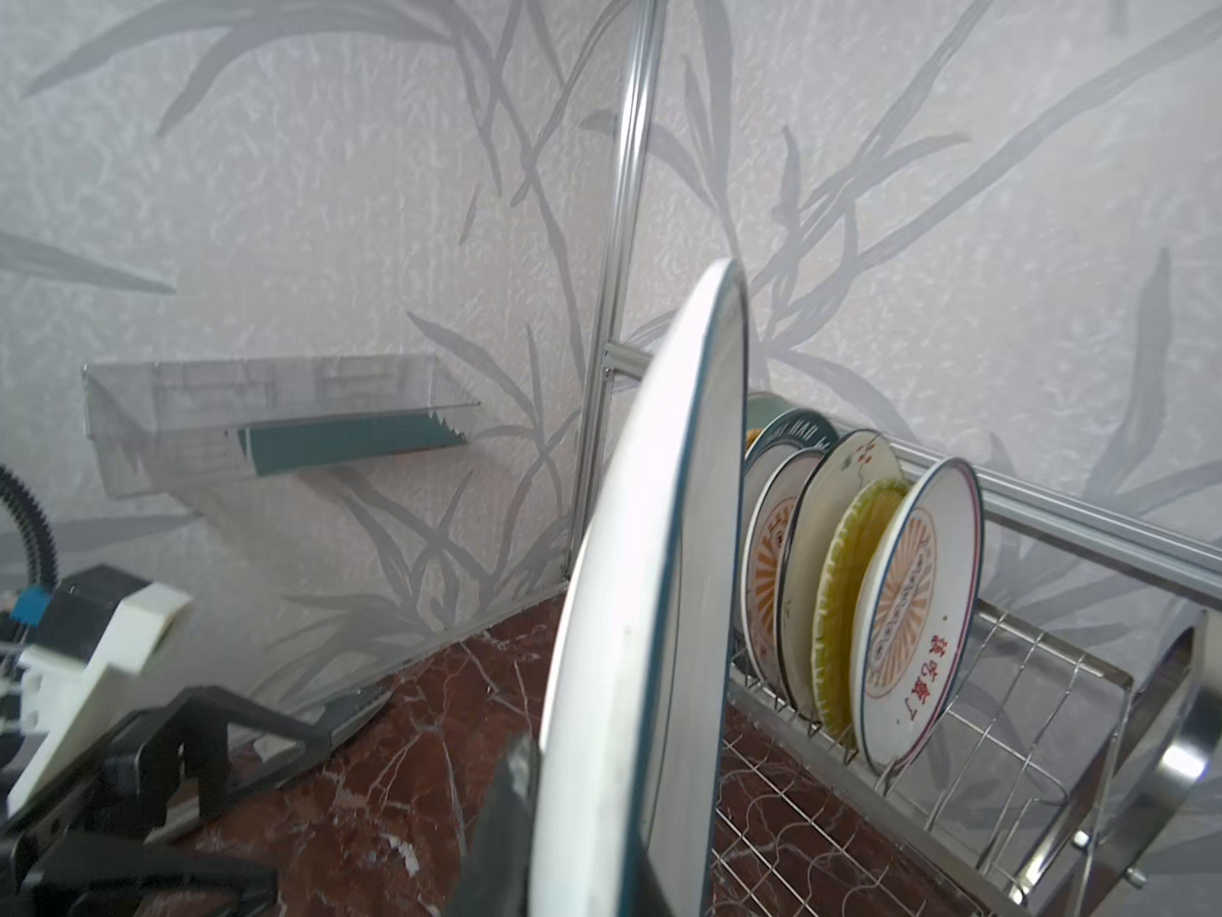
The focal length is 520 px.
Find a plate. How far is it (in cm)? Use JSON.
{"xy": [921, 584], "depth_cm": 37.5}
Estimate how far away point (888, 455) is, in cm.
39.6
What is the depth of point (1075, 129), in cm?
43.2
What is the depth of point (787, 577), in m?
0.316
